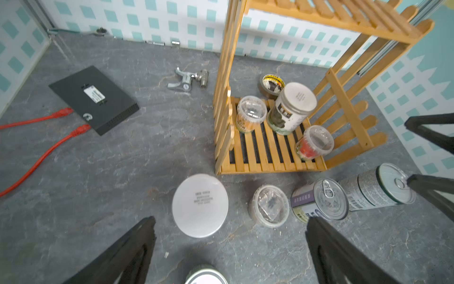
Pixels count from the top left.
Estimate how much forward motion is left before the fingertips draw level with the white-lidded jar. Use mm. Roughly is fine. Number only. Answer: 103
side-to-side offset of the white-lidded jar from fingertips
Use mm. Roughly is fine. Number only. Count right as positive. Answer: -42
